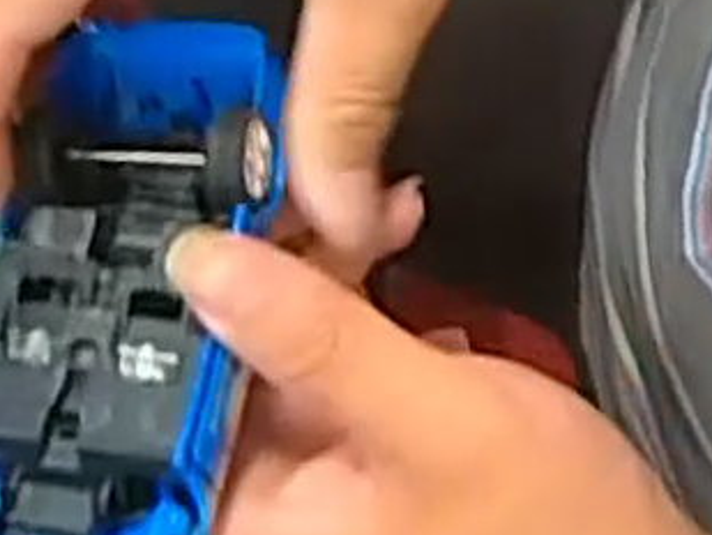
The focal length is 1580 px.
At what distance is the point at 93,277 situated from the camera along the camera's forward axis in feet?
1.006

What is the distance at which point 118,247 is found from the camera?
1.055 feet

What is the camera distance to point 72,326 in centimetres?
30.2

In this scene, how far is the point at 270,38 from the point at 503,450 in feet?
0.316

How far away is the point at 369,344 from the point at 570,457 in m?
0.046

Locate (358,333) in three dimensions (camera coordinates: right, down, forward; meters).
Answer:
(0.000, 0.012, 0.292)

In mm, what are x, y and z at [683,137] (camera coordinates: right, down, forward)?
(79, -31, 381)

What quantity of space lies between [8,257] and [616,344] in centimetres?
20.8

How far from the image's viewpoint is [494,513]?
0.299 metres

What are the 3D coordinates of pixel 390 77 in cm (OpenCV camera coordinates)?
(0.7, -3.7, 30.8)

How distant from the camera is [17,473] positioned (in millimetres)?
300

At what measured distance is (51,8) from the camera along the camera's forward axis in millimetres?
287

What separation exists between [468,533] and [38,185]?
111 mm

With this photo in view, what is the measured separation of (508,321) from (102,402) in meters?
0.327

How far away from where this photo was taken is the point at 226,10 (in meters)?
0.326

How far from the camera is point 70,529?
11.56 inches

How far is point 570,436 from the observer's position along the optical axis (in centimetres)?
30.7
